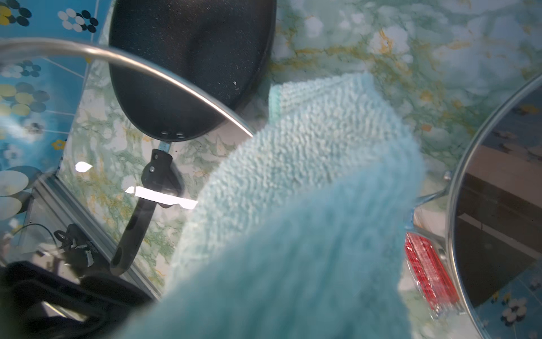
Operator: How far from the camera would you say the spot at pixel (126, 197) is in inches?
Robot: The spot at pixel (126, 197) sits about 17.0 inches away.
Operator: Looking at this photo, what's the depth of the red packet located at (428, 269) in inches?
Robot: I'd estimate 9.6 inches.
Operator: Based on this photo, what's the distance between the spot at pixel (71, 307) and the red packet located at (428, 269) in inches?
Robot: I get 13.4 inches.
